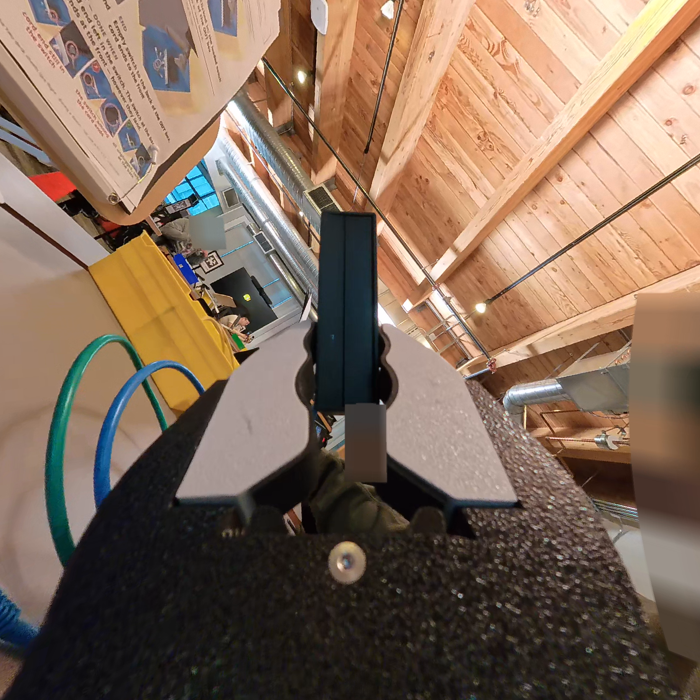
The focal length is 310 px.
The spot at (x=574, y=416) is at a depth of 3.53 m.
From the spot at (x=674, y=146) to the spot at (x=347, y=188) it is 3.84 m.
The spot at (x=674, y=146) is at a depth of 1.80 m.
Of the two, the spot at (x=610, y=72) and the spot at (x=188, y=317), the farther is the spot at (x=610, y=72).
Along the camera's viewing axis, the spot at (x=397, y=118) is 2.86 m out.
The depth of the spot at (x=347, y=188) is 4.84 m.
